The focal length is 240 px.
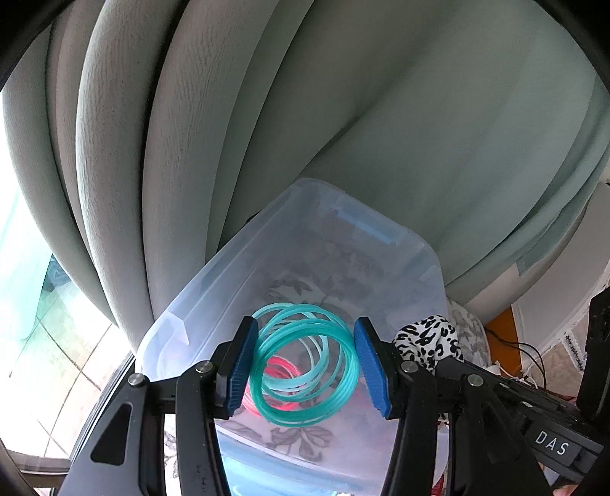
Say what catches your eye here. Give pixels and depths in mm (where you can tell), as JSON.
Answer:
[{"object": "clear plastic container", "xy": [244, 251]}, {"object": "scrunchie", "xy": [426, 338], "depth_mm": 127}]

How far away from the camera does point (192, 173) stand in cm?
12.1

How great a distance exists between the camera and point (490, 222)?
1.052 ft

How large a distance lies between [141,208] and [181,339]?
0.083 m

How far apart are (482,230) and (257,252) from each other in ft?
1.295

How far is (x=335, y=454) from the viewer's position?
21.2 cm

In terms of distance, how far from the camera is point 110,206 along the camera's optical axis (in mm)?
90

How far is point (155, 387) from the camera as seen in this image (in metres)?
0.067

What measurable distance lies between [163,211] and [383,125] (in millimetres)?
303

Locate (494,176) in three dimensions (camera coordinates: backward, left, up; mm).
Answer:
(-275, -317, 142)

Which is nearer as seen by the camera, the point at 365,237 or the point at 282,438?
the point at 282,438

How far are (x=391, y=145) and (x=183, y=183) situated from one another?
0.296 m

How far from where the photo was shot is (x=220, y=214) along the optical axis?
307mm

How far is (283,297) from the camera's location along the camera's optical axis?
1.162 ft

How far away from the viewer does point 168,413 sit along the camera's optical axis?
6.2 cm

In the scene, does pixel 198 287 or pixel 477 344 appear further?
pixel 477 344

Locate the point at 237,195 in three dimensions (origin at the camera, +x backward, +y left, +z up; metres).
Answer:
(-0.353, 0.105, 0.106)

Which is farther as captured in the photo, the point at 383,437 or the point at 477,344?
the point at 477,344
